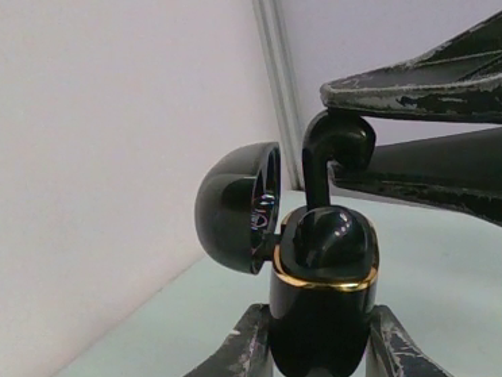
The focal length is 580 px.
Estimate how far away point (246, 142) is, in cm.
89.6
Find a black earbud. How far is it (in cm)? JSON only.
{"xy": [321, 252], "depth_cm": 11.7}
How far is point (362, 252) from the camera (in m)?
0.12
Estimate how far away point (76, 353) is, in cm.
69.1
